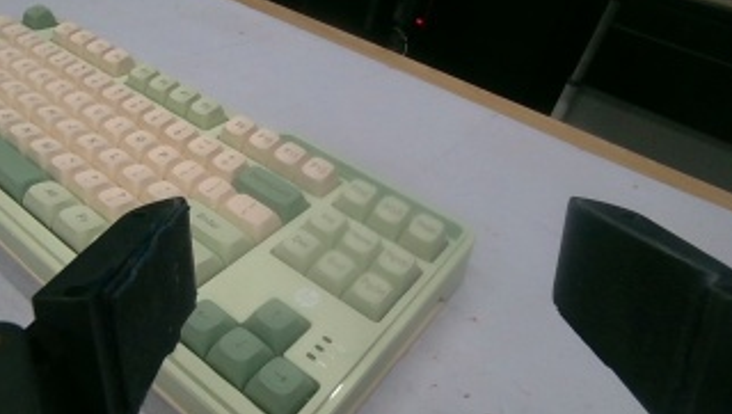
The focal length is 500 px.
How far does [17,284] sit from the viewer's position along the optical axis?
0.204m

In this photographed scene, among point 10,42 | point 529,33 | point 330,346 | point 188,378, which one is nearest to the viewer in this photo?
point 188,378

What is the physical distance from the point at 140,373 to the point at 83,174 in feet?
0.612

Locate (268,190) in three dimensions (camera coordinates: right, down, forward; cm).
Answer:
(-4.8, -0.8, 24.0)

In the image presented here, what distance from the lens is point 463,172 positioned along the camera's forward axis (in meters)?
0.368

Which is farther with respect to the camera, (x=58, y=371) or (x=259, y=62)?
(x=259, y=62)

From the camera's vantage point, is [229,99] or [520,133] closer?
[229,99]

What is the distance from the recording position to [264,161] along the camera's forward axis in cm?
26.6

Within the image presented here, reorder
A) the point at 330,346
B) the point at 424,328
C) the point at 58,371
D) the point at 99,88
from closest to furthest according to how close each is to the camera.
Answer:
1. the point at 58,371
2. the point at 330,346
3. the point at 424,328
4. the point at 99,88

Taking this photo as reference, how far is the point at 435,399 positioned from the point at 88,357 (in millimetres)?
170

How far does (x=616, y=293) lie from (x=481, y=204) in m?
0.256

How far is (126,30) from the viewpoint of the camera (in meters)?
0.451

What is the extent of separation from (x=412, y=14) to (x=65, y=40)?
1859mm

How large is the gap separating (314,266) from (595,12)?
63.46 inches

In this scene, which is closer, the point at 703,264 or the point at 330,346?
the point at 703,264

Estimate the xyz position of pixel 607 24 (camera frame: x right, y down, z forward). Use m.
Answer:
(0.698, -0.532, 1.489)

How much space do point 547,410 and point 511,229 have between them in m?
0.129

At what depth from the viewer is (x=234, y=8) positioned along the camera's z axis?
0.566m

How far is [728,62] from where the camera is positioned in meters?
1.386

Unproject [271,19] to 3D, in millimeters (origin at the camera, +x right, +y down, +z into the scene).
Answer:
(-108, -212, 557)

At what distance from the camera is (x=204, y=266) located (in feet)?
0.653

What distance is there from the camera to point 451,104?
1.537ft

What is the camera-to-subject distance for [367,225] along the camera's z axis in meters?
0.244
